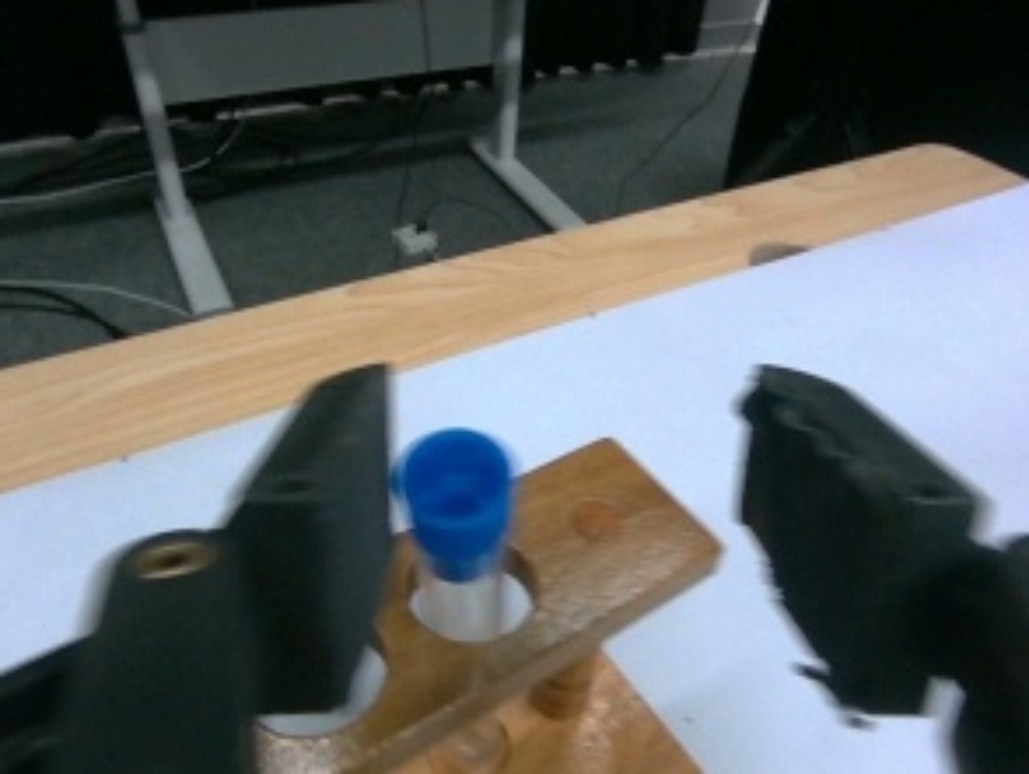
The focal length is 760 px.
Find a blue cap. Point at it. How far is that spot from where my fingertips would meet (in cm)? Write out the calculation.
Where the fingertips would meet: pixel (570, 444), depth ≈ 11.2 cm
Blue cap: pixel (453, 478), depth ≈ 9.7 cm
Ahead = object depth − fingertip depth = 9.7 − 11.2 = -1.5 cm
Right of the fingertips ≈ -1.6 cm
Down from the fingertips ≈ 0.3 cm
Straight-line distance = √(ahead² + right² + down²) = √((-1.5)² + (-1.6)² + 0.3²) = 2.2 cm
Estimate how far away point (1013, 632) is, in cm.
6.2
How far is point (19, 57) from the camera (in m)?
1.62
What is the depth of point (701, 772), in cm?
18.1
